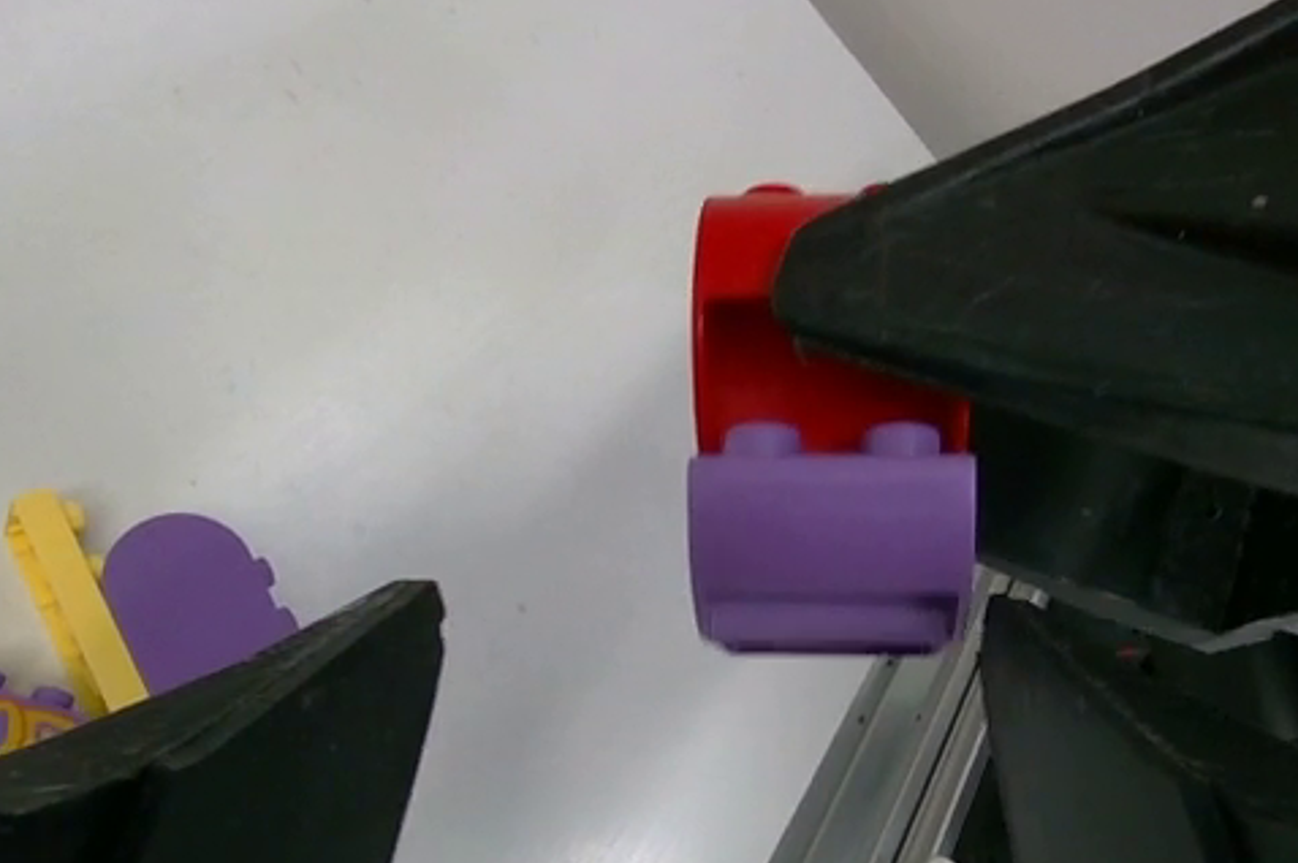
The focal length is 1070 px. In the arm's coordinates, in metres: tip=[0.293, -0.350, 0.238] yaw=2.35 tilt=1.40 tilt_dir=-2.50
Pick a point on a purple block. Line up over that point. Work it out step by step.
Purple block: pixel (821, 554)
Going straight down, the gripper lands at: (703, 617)
Gap right in the image ~ -0.010 m, ignoring height (the point only appears right of the landing spot because of the viewpoint)
Gap up in the image ~ -0.006 m, ignoring height (the point only appears above the landing spot because of the viewpoint)
Image right, in the arm's axes = (cos(yaw), sin(yaw)) = (cos(2.35), sin(2.35)) = (-0.703, 0.711)
Image up, in the arm's axes = (-sin(yaw), cos(yaw)) = (-0.711, -0.703)
Move = gap right * image right + gap up * image up = -0.010 * (-0.703, 0.711) + (-0.006) * (-0.711, -0.703) = (0.011, -0.003) m
Target = tip + move = (0.293, -0.350) + (0.011, -0.003) = (0.304, -0.353) m
Distance to move = sqrt(0.011**2 + (-0.003)**2) = 0.011 m
Lined up already (within 0.02 m)? 0.011 < 0.02, so yes
